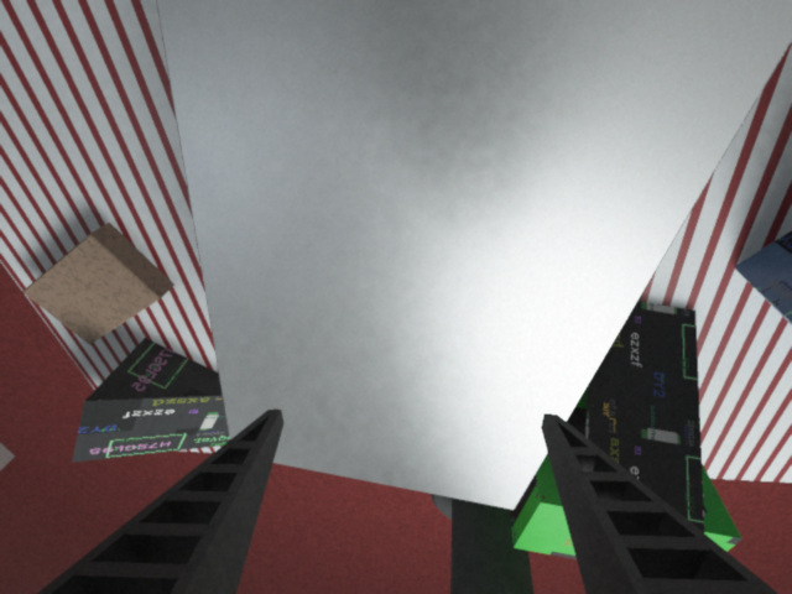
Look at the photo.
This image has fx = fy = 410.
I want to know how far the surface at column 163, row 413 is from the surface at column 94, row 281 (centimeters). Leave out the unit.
10.2
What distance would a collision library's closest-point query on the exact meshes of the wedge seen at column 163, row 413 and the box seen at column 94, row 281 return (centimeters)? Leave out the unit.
1.9
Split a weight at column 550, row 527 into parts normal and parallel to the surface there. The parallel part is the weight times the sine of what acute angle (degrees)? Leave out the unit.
0
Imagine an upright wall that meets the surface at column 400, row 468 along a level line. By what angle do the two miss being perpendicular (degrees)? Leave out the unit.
0
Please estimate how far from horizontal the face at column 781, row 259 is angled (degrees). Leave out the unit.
90
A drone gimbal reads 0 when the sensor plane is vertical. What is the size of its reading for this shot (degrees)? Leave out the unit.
54
